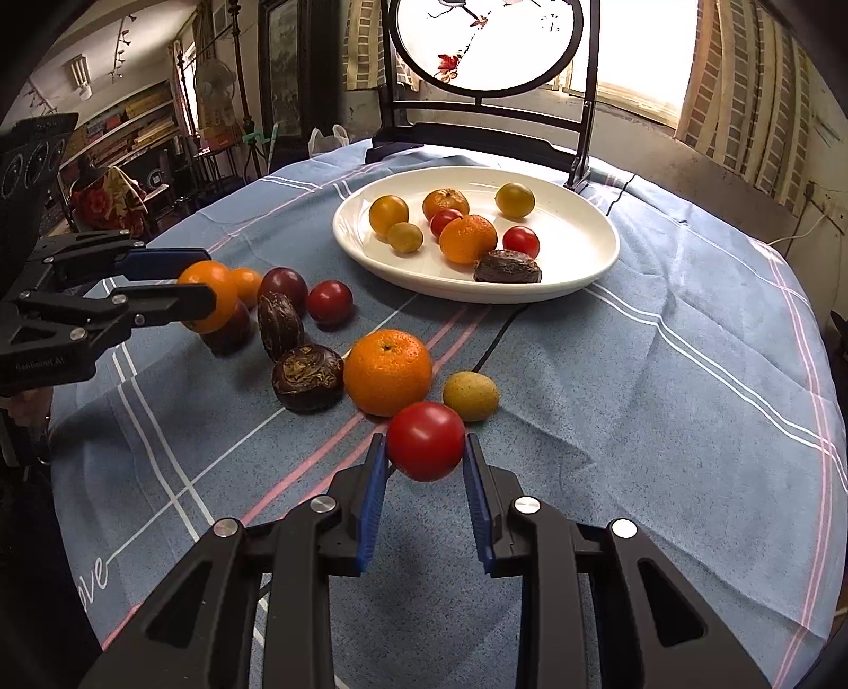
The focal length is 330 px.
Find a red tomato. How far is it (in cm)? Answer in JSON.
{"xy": [425, 439], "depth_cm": 10.9}
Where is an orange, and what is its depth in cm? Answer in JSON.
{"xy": [390, 364], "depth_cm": 15.0}
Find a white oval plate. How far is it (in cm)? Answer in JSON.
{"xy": [578, 240], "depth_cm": 26.8}
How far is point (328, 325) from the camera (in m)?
0.218
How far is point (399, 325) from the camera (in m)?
0.216
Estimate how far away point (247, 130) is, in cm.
152.0
